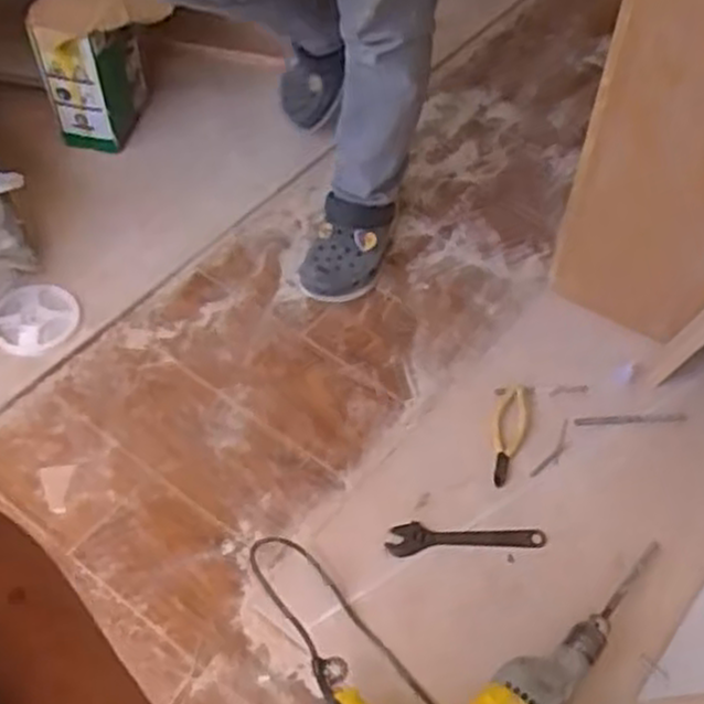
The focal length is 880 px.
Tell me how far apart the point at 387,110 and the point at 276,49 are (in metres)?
0.459

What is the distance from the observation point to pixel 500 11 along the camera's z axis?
5.472ft

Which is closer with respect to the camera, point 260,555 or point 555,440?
point 260,555

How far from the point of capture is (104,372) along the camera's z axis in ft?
4.079

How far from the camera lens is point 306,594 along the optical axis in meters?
1.016

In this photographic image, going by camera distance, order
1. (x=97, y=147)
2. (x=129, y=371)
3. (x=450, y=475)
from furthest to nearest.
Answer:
(x=97, y=147), (x=129, y=371), (x=450, y=475)

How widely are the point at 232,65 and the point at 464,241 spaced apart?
1.795 feet

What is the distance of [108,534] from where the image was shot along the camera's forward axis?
41.93 inches

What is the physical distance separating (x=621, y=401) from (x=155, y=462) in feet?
2.060

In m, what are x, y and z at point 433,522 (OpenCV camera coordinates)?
(0.100, 0.210, 1.075)

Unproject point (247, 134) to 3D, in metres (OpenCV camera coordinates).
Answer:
(-0.168, -0.351, 1.455)

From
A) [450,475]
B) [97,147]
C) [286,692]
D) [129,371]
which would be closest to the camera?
[286,692]

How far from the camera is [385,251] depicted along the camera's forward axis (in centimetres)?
134.2

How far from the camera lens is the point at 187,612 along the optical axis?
1.010 metres

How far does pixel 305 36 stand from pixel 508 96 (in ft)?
1.529

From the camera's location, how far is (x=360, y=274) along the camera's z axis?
1.295 meters

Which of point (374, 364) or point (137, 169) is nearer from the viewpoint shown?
point (374, 364)

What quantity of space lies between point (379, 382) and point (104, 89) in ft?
2.023

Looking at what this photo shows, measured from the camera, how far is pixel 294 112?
141.7 centimetres

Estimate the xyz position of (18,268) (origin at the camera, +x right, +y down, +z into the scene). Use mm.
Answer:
(-466, -115, 1263)

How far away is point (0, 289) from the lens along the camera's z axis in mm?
1264

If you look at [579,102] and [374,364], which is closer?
[374,364]

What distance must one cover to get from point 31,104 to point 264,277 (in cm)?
48.2
